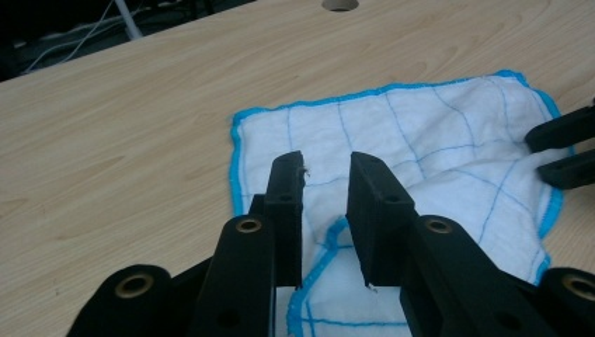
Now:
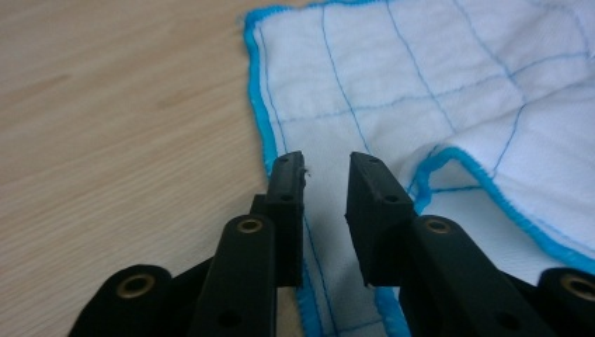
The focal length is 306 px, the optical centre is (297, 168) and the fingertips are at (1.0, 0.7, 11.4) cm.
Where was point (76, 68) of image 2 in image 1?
[127, 151]
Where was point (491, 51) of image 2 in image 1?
[409, 141]
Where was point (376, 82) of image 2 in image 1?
[320, 166]
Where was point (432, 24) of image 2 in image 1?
[368, 121]
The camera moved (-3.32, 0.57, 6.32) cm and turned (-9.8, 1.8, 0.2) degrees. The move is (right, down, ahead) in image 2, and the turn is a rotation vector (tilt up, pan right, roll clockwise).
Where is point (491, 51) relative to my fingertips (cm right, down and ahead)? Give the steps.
Match in image 1: (409, 141)
Lens distortion: small
Without the rotation = (409, 141) rotated by (9.8, -1.8, -0.2) degrees = (401, 87)
Disparity in x = 401 - 491 = -90 px
Pixels from centre = 401 - 297 = 104 px
Depth = (focal length * move right - pixels from centre * move ahead) / disparity = (306 * (-3.32) - 104 * 6.32) / (-90) = (-1015.92 - 657.28) / (-90) = -1673.2 / (-90) = 18.6 cm
Right of the camera ~ 11.9 cm
Down from the camera ~ -7.3 cm
Offset = (right, down, depth) - fingertips = (11.9, -7.3, 18.6) - (1.0, 0.7, 11.4) = (10.9, -8.0, 7.2) cm
Between the fingers? no
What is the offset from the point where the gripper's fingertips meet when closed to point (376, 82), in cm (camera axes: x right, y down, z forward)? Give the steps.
Match in image 1: (320, 166)
Lens distortion: small
Without the rotation = (320, 166) rotated by (9.8, -1.8, -0.2) degrees = (311, 113)
Disparity in x = 311 - 376 = -65 px
Pixels from centre = 311 - 297 = 14 px
Depth = (focal length * move right - pixels from centre * move ahead) / disparity = (306 * (-3.32) - 14 * 6.32) / (-65) = (-1015.92 - 88.48) / (-65) = -1104.4 / (-65) = 17.0 cm
Right of the camera = (x - centre x) * depth / focal length = (376 - 297) * 17.0 / 306 = 4.4 cm
Down from the camera = (y - centre y) * depth / focal length = (82 - 168) * 17.0 / 306 = -4.8 cm
Offset = (right, down, depth) - fingertips = (4.4, -4.8, 17.0) - (1.0, 0.7, 11.4) = (3.4, -5.5, 5.6) cm
Between the fingers? no
